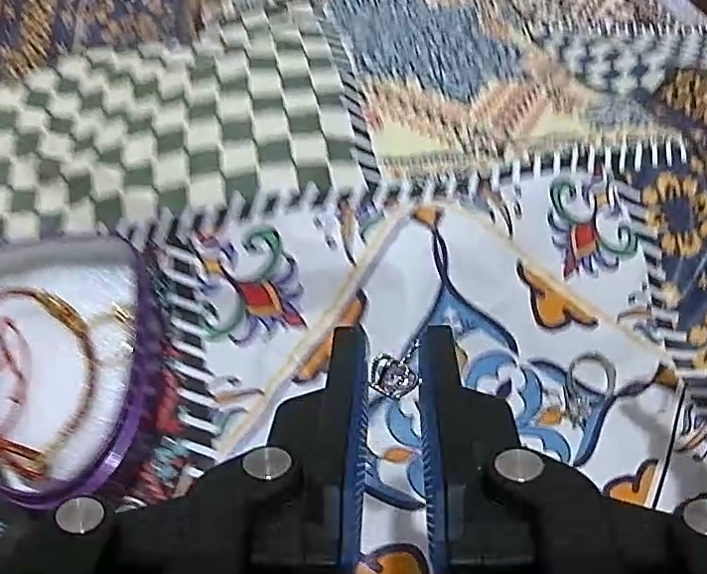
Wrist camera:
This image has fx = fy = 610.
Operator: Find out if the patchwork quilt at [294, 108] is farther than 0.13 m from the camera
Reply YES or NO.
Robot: YES.
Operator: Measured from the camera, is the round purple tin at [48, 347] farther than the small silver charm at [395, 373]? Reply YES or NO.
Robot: NO.
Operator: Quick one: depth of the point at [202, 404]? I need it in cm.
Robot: Roughly 21.1 cm.
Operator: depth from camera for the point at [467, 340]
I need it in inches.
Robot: Roughly 9.0 in.
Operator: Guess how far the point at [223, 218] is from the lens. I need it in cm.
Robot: Roughly 23.5 cm.
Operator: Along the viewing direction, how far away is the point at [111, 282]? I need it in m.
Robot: Roughly 0.203 m.
